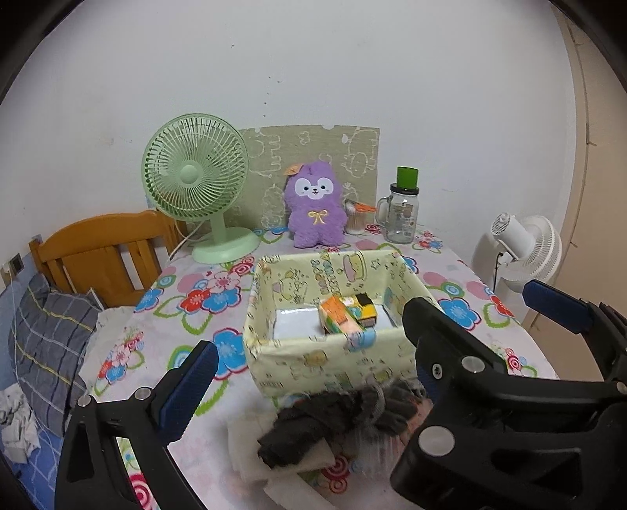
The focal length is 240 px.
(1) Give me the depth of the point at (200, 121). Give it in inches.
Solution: 12.8 in
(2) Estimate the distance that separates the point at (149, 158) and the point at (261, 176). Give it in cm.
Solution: 31.6 cm
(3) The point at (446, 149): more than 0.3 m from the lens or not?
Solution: Yep
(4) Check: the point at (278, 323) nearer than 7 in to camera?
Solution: Nope
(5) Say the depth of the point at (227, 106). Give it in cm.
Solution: 47.9 cm
